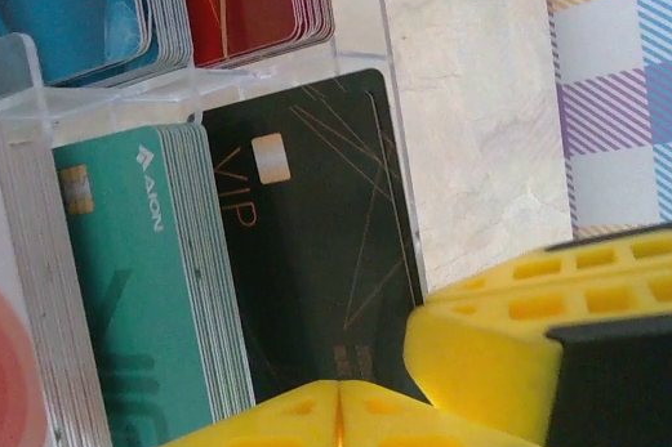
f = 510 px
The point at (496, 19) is zero inches above the table.
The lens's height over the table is seven inches.
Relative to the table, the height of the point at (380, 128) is four inches.
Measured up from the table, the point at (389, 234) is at four inches.
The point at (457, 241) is zero inches above the table.
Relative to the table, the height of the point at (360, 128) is four inches.
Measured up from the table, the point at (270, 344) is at three inches.
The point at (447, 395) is five inches above the table.
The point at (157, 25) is three inches above the table.
